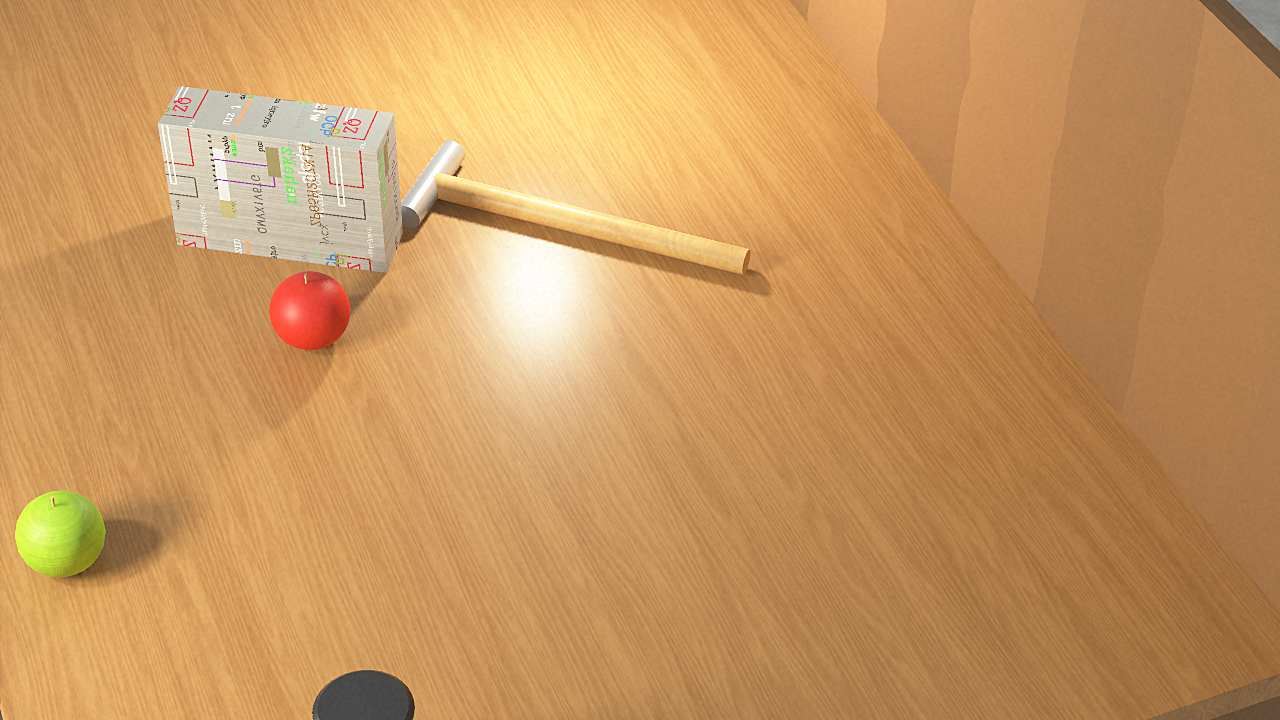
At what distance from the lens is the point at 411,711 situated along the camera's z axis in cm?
166.9

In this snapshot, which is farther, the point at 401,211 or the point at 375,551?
the point at 401,211

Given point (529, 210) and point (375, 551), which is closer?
point (375, 551)

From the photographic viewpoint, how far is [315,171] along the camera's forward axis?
211.5cm

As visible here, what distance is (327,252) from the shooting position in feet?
7.154

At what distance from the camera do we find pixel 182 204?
2.174m

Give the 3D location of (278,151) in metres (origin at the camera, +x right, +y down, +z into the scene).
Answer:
(-0.330, -0.190, 2.107)

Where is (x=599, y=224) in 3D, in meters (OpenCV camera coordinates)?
(-0.039, -0.130, 2.207)

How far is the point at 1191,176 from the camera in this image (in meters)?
1.846

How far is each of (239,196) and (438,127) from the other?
274 millimetres

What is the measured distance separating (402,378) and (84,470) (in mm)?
291

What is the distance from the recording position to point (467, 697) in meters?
1.815

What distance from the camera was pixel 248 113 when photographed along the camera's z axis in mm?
2124

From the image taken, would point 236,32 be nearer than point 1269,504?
No

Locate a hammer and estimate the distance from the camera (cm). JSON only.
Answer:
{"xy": [558, 215], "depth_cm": 221.8}

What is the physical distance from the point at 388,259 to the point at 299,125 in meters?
0.158

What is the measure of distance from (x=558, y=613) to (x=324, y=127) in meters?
0.528

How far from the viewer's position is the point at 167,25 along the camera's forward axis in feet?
8.127
